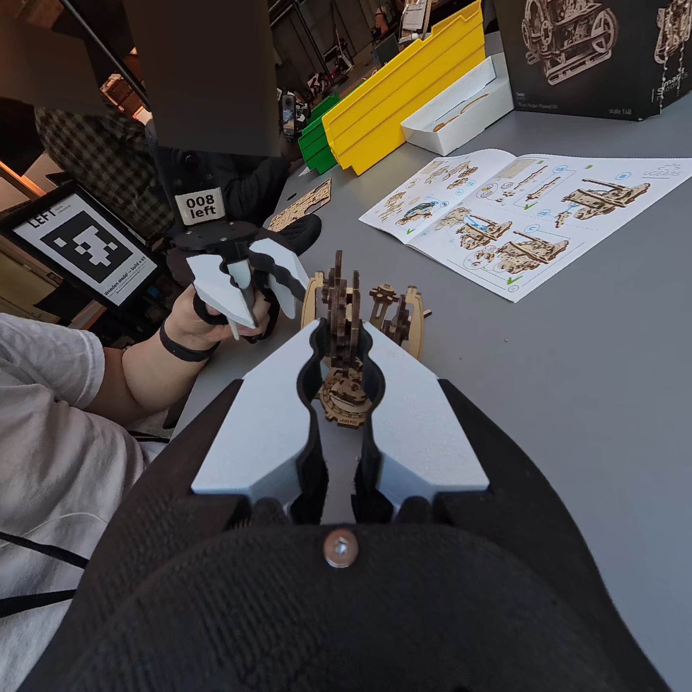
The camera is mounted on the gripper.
Q1. Depth comparison between point x=619, y=41 and point x=444, y=400: which is farther? Answer in JSON.
A1. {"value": "point x=619, y=41"}

Q2. Depth comparison between point x=625, y=381 and point x=235, y=386: which is farther? Answer in JSON.
A2. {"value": "point x=625, y=381"}

Q3. Depth comparison between point x=670, y=598 and point x=4, y=560: which is farther? Answer in JSON.
A3. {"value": "point x=4, y=560"}

Q4. distance from camera to point x=136, y=161? Answer in mm. Answer in JSON.
A4. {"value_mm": 1398}

